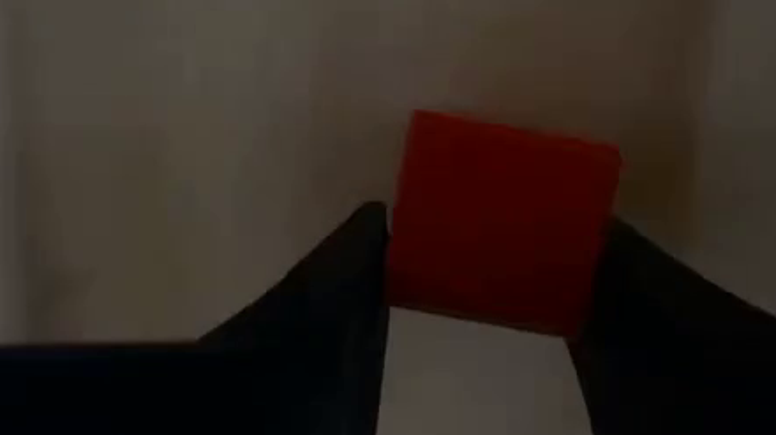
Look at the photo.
Operator: Would a ruler show the red block at 505,189 as wider than 2 centimeters? (yes/no)
Robot: yes
Operator: Along the viewing direction, how far away is the red block at 505,189? Answer in centimeters.
Robot: about 8.3 centimeters
